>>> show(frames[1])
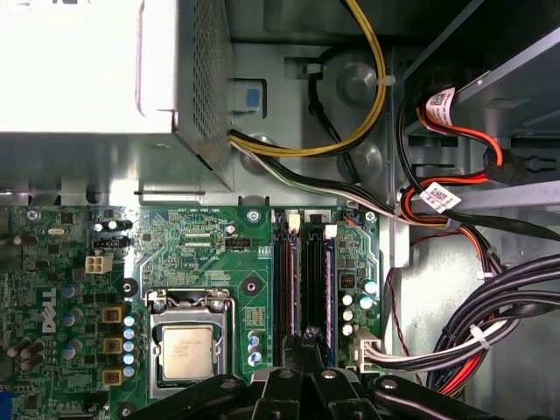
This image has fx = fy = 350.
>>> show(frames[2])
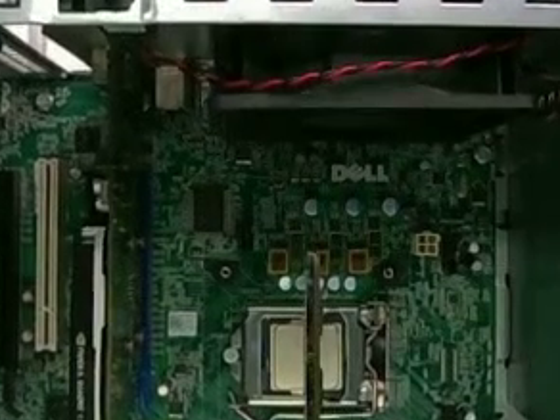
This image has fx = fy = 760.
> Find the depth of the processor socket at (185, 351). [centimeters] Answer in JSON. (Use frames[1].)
{"answer_cm": 20.6}
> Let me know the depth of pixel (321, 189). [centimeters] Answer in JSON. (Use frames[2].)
{"answer_cm": 35.2}
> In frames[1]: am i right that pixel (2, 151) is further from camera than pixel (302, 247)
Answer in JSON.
{"answer": false}
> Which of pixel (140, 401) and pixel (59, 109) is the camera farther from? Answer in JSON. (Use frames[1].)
{"answer": "pixel (140, 401)"}
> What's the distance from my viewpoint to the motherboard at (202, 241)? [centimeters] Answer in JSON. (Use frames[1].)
{"answer_cm": 21.4}
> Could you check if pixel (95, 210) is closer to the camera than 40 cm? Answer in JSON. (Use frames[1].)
{"answer": true}
